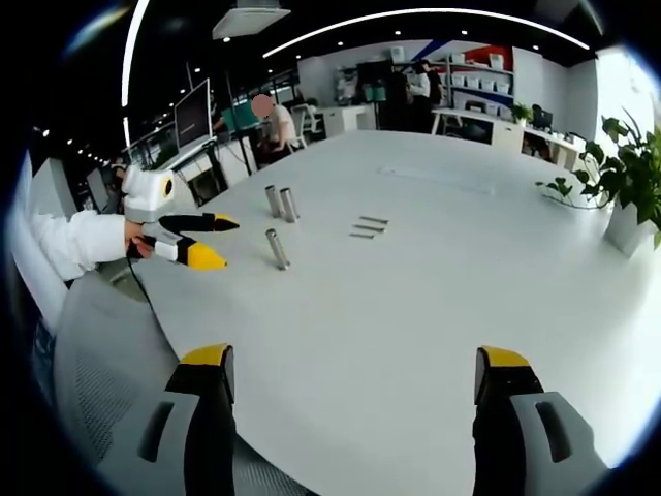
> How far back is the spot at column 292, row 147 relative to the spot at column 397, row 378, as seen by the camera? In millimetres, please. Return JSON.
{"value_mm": 1999}
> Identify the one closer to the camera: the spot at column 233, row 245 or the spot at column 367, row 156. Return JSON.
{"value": "spot at column 233, row 245"}
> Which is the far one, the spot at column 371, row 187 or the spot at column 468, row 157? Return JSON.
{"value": "spot at column 468, row 157"}
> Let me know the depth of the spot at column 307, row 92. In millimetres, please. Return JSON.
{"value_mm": 4424}
